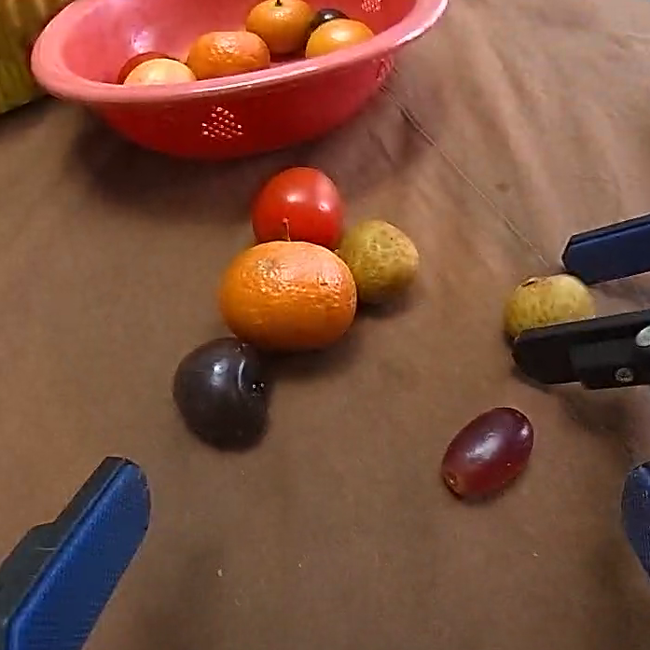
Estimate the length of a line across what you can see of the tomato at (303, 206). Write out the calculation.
True size ~ 3.1 cm
Opposite edges: (253, 203), (344, 210)
Size in the image = sqrt((344 - 253)**2 + (210 - 203)**2) = 91 px
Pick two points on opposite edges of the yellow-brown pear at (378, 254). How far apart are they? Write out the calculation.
True size ~ 2.6 cm
Opposite edges: (362, 221), (398, 295)
Size in the image = sqrt((398 - 362)**2 + (295 - 221)**2) = 82 px
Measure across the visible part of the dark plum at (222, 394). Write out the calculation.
True size ~ 2.6 cm
Opposite edges: (172, 394), (267, 394)
Size in the image = 267 - 172 = 95 px
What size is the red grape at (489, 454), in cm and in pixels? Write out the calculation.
True size ~ 2.9 cm
Opposite edges: (451, 493), (528, 415)
Size in the image = sqrt((528 - 451)**2 + (493 - 415)**2) = 110 px
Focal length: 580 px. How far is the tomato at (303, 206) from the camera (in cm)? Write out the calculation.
Depth = focal length * true size / size in the image = 580 * 3.1 / 91 = 19.8 cm
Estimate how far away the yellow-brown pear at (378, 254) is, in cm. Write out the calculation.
Depth = focal length * true size / size in the image = 580 * 2.6 / 82 = 18.4 cm
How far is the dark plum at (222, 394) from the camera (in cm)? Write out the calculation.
Depth = focal length * true size / size in the image = 580 * 2.6 / 95 = 15.9 cm
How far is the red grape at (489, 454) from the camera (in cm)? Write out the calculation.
Depth = focal length * true size / size in the image = 580 * 2.9 / 110 = 15.3 cm
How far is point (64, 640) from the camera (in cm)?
6.8
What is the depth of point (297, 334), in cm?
15.8
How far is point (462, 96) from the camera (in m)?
0.273
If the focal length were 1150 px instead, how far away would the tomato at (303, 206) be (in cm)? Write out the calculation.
Depth = focal length * true size / size in the image = 1150 * 3.1 / 91 = 39.2 cm
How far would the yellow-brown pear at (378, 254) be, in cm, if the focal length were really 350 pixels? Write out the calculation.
Depth = focal length * true size / size in the image = 350 * 2.6 / 82 = 11.1 cm
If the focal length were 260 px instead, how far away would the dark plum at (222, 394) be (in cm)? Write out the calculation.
Depth = focal length * true size / size in the image = 260 * 2.6 / 95 = 7.1 cm
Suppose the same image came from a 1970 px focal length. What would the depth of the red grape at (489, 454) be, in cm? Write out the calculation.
Depth = focal length * true size / size in the image = 1970 * 2.9 / 110 = 51.9 cm
